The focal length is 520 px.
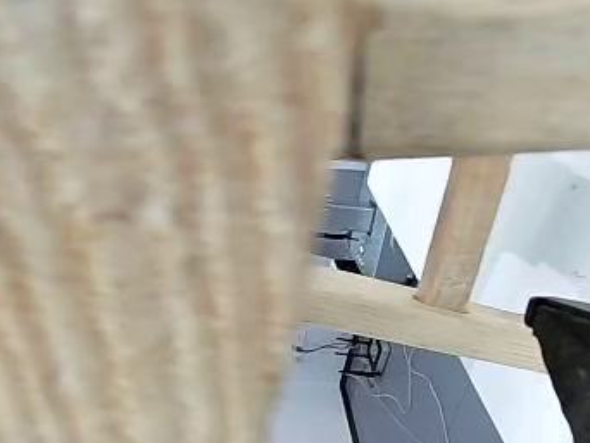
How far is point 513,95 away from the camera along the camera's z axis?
6.4cm

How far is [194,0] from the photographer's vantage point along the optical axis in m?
0.046

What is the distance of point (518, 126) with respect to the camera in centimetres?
6.6

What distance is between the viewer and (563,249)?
1.131 feet

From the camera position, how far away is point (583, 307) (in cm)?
8.5

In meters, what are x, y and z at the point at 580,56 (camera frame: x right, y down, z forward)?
(0.032, -0.018, 0.063)

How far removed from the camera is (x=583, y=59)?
63 mm

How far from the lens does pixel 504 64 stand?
6.3 cm

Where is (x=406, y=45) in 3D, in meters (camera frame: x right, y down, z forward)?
(0.012, -0.020, 0.062)

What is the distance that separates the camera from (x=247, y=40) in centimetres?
4.6

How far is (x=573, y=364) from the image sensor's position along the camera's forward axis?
0.275 ft

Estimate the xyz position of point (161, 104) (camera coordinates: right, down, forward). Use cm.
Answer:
(-1.1, -1.0, 4.5)
